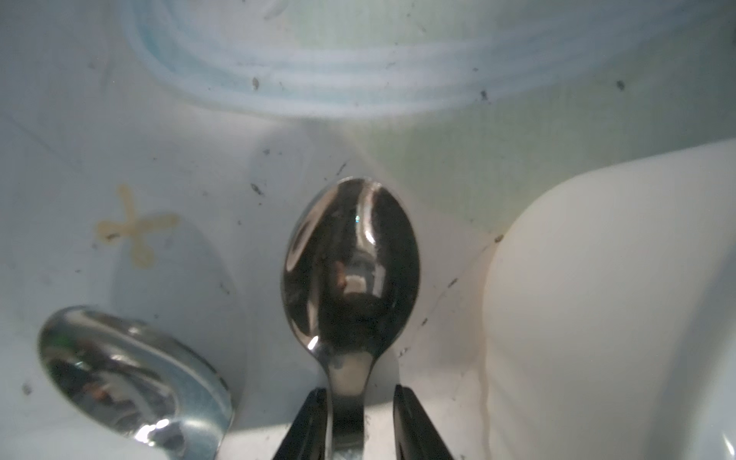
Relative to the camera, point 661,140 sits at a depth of 3.7 in.
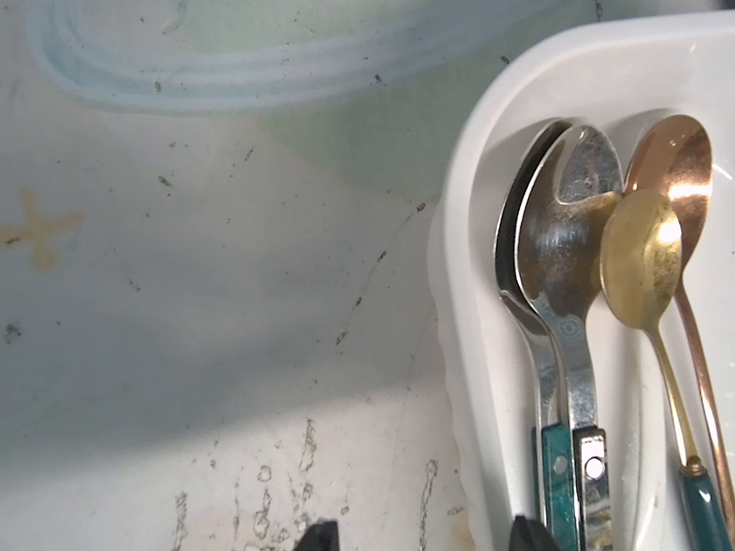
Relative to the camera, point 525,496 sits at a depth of 5.9 in.
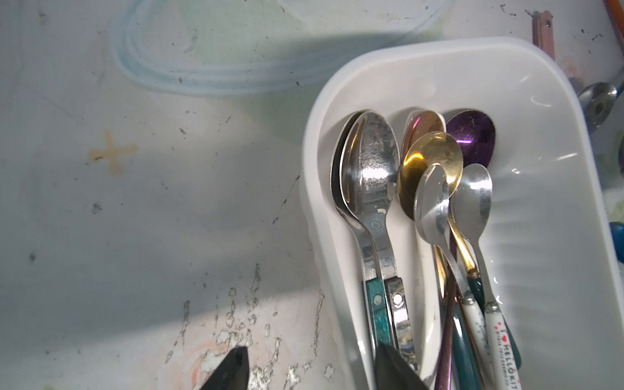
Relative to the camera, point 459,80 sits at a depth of 5.6 in.
